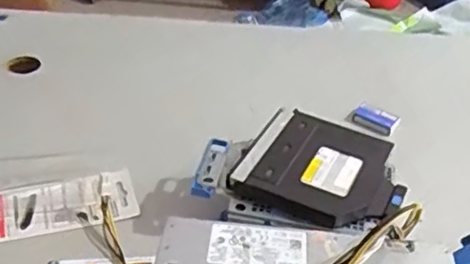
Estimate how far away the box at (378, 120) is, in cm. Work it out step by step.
Edge pixels: (352, 111), (395, 128)
Physical size ≈ 5.6 cm
Size in the image = sqrt((395 - 352)^2 + (128 - 111)^2) = 46 px
Focal length ≈ 600 px
Depth = focal length * physical size / size in the image = 600 * 5.6 / 46 = 73.0 cm
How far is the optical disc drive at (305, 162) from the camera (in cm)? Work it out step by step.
Edge pixels: (249, 146), (402, 199)
Physical size ≈ 15.5 cm
Size in the image = sqrt((402 - 249)^2 + (199 - 146)^2) = 162 px
Depth = focal length * physical size / size in the image = 600 * 15.5 / 162 = 57.4 cm
